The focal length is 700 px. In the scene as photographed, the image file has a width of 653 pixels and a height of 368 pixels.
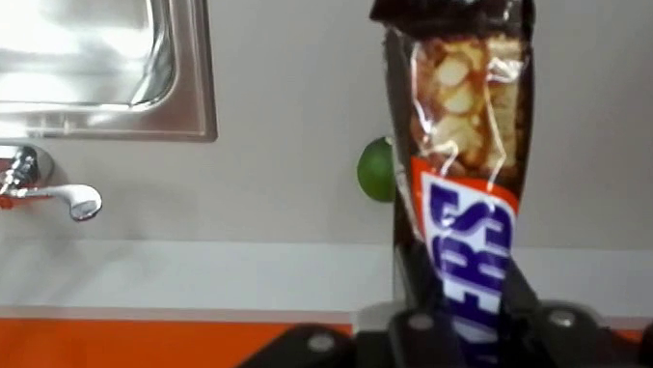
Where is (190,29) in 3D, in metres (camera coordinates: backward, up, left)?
(-0.622, 0.135, 0.119)

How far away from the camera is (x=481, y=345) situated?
0.141m

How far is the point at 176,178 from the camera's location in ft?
2.316

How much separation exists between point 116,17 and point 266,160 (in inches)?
8.34

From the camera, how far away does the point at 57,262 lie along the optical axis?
72.2cm

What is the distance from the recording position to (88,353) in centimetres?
64.2

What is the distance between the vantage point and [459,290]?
0.142 m

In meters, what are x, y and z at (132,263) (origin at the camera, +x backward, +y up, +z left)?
(-0.725, -0.082, 0.201)

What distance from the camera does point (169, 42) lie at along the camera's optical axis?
644 mm

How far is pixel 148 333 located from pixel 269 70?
272 mm

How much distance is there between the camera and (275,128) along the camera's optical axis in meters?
0.674

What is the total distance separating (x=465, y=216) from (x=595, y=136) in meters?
0.585

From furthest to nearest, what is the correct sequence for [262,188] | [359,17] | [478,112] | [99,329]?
[262,188]
[99,329]
[359,17]
[478,112]

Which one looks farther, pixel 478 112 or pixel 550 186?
pixel 550 186

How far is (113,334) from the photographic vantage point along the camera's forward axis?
660mm

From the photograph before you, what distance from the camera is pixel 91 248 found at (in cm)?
73.9

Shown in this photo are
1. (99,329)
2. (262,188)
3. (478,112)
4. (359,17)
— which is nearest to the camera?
(478,112)

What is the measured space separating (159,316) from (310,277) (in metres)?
0.153

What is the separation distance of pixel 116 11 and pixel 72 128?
0.130 metres

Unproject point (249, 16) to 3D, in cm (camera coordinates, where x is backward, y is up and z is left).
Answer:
(-61.4, 14.4, 6.7)

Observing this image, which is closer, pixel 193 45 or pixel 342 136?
pixel 193 45

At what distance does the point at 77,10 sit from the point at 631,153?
1.861ft
